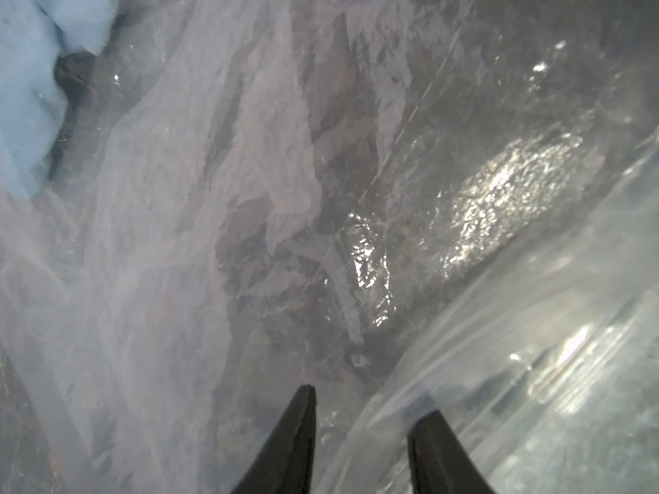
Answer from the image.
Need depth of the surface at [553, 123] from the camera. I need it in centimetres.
8.4
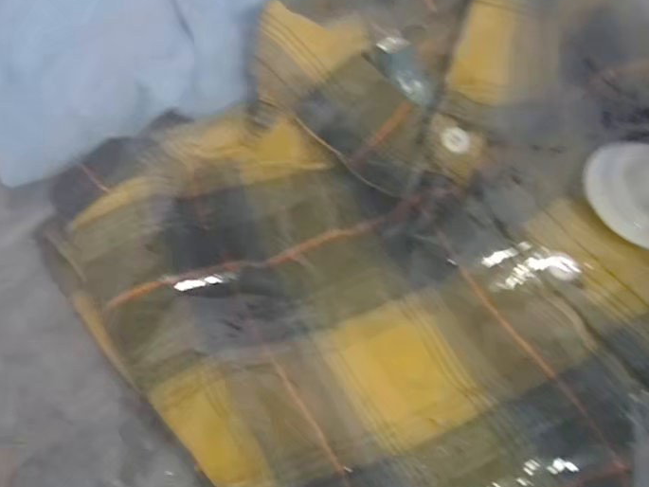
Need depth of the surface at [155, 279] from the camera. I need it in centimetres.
29.1
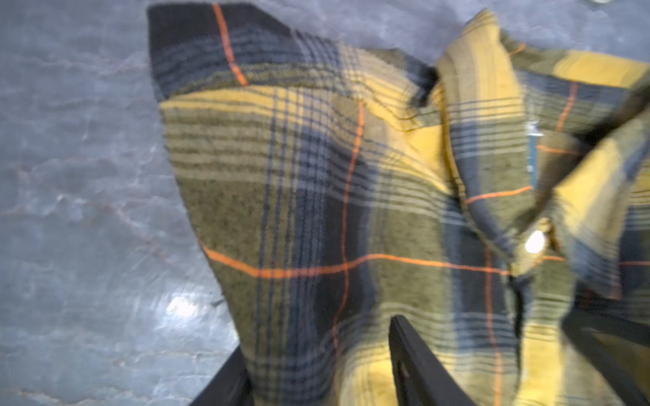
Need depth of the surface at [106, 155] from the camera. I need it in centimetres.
10.9
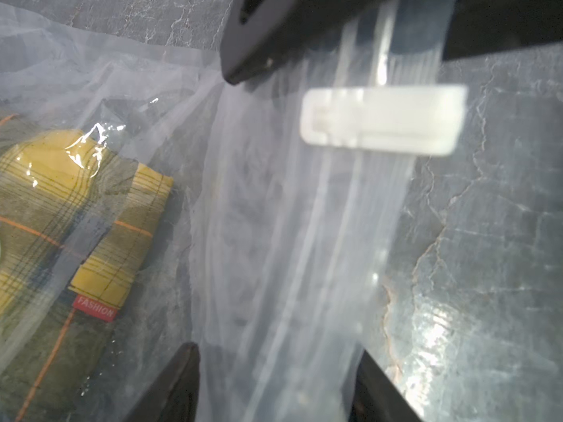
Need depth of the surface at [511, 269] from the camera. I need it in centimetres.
15.6
